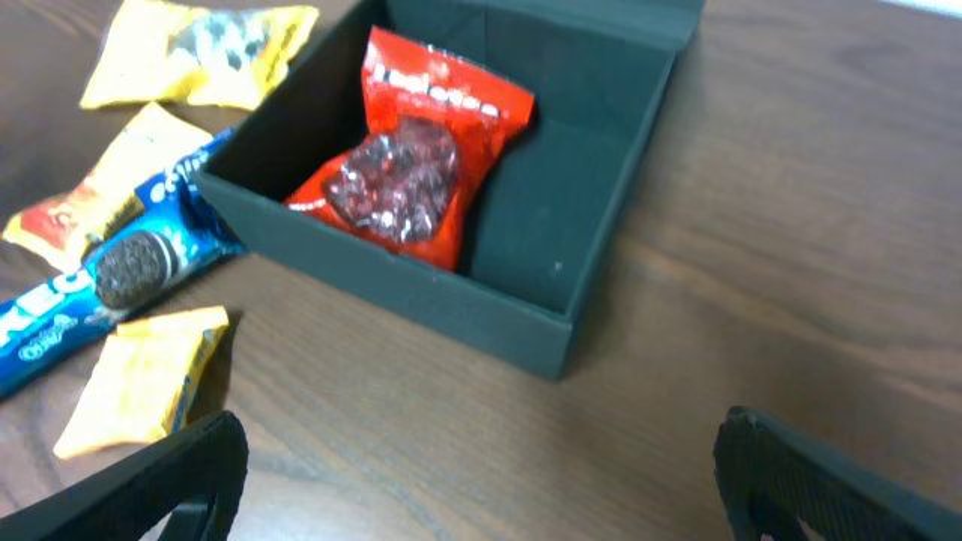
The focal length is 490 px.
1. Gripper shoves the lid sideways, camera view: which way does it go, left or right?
Right.
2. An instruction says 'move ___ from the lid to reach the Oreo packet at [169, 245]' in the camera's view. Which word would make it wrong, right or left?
Right.
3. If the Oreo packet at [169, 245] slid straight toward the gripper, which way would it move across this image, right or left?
Right.
